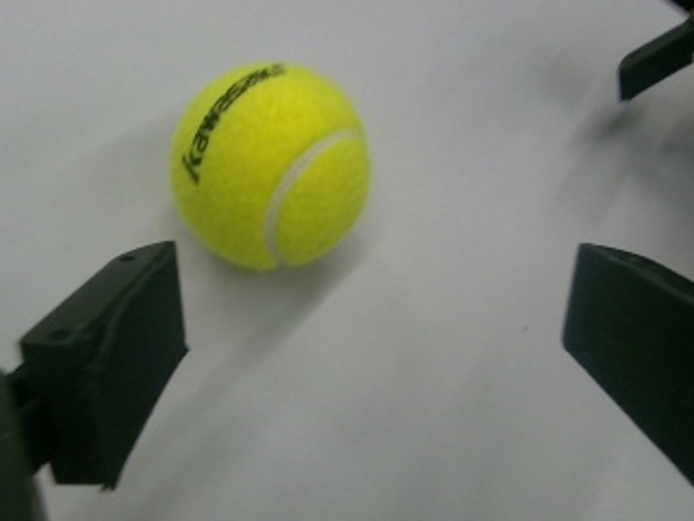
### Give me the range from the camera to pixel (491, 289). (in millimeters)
211

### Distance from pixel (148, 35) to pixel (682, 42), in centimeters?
26.4

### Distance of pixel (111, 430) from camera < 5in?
Yes.

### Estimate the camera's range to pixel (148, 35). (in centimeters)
21.0

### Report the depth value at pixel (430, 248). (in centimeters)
21.0

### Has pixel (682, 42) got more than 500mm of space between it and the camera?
No.

